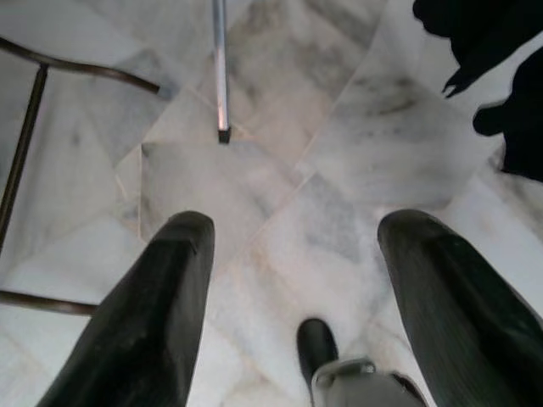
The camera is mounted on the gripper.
Question: How far does the camera sit from the surface at (132, 25)?
Answer: 32.8 inches

Question: Say the depth of the surface at (84, 300).
Answer: 25.5 inches

Question: depth from camera for the surface at (184, 104)
Answer: 29.5 inches

